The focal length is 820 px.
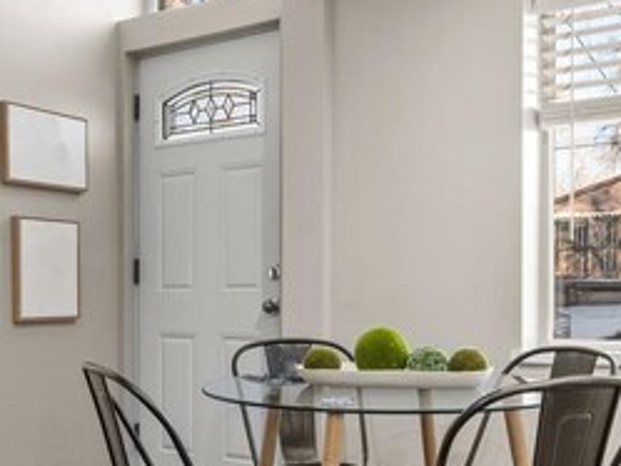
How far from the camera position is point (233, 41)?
12.8ft

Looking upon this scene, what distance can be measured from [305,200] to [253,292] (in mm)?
564

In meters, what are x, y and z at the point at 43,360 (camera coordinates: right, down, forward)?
(-1.19, 0.58, 3.64)

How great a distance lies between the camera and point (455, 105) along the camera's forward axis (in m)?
3.11

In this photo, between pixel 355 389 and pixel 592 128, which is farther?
pixel 592 128

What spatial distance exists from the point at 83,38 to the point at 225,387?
7.94ft

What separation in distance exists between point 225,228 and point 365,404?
2.17 metres

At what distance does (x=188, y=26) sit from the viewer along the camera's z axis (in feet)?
13.0

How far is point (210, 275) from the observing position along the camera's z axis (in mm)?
3853

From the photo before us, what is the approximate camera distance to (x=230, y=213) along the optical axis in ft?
12.6

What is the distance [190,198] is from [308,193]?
0.80 m

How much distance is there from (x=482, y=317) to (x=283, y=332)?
877mm

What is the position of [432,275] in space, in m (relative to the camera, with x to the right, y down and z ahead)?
(0.46, 0.17, 3.10)

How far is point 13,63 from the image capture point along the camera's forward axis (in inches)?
143

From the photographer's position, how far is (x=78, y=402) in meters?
3.78

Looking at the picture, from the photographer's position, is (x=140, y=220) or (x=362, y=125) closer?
(x=362, y=125)

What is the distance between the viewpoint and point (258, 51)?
3.83 m

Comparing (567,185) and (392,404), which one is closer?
(392,404)

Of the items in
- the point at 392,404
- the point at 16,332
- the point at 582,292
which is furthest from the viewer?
the point at 16,332

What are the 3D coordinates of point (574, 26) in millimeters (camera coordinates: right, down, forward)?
(933, -716, 3007)

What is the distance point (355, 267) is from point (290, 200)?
1.34 ft

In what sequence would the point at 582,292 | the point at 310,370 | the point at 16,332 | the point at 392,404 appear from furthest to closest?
the point at 16,332 → the point at 582,292 → the point at 310,370 → the point at 392,404

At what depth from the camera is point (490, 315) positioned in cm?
297
